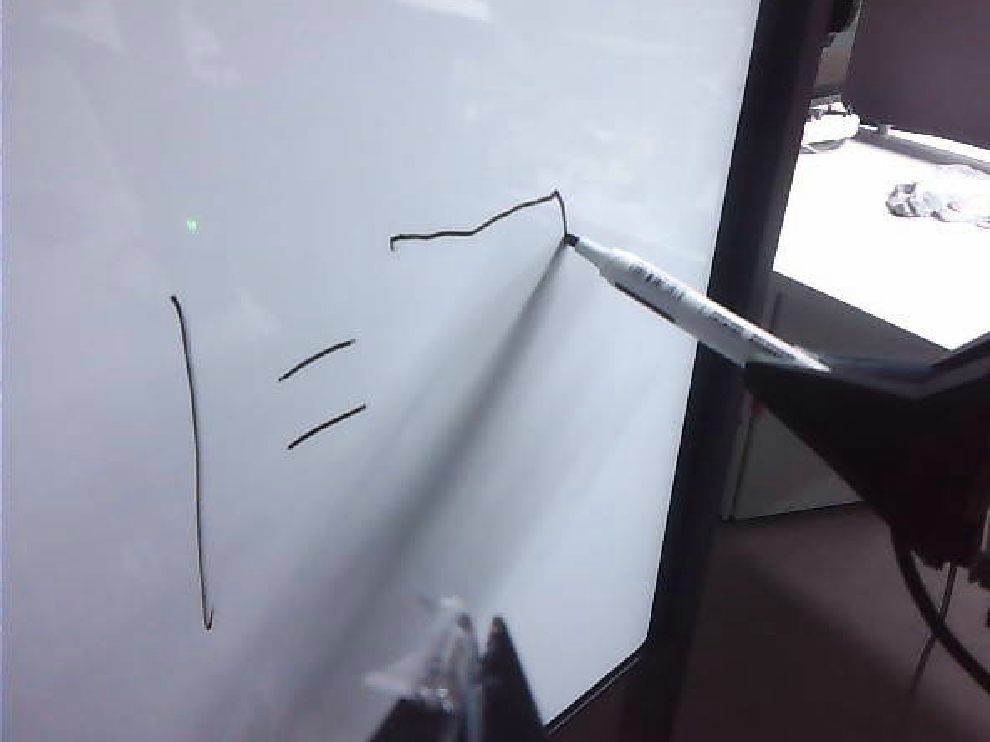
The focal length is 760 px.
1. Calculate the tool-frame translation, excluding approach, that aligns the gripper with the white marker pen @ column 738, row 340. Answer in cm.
Right by 7.6 cm / down by 5.4 cm
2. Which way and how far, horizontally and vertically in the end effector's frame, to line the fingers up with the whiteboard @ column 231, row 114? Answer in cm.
Left by 7.6 cm / up by 3.4 cm
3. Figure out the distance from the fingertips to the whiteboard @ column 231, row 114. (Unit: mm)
Around 164 mm
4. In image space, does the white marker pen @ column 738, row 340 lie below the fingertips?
No
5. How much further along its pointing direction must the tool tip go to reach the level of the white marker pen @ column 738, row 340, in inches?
Around 7.0 in
